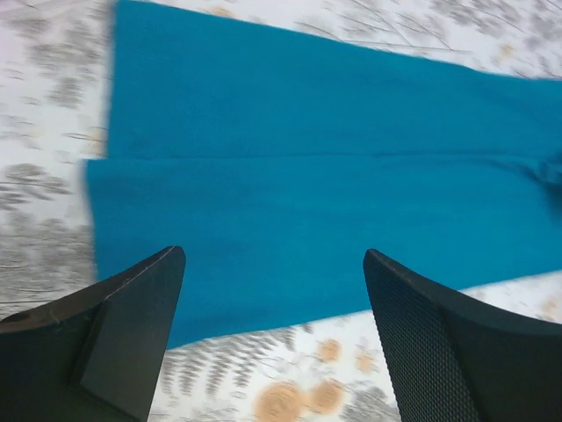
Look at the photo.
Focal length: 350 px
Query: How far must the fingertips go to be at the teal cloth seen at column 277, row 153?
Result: Close to 10.9 cm.
